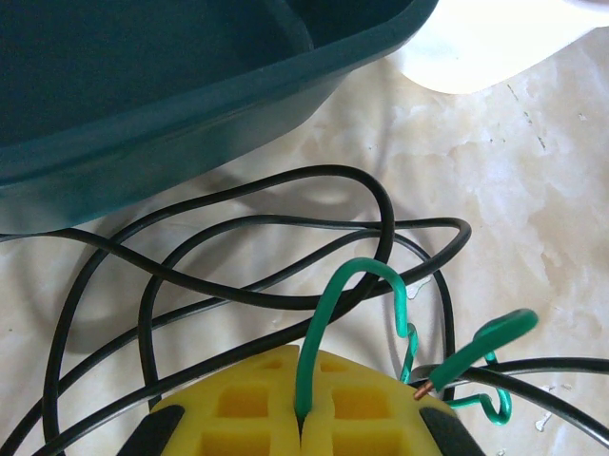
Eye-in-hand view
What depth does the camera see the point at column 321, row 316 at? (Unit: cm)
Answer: Its depth is about 6.4 centimeters.
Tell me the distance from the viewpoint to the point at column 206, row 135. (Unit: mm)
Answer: 85 millimeters.
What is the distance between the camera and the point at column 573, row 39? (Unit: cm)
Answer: I'd estimate 12.7 centimeters.
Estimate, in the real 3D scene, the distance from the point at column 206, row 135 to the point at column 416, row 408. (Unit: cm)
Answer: The distance is about 7.0 centimeters.
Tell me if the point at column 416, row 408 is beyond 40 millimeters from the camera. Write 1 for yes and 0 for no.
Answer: 1
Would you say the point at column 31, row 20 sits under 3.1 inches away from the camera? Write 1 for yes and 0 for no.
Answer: 0
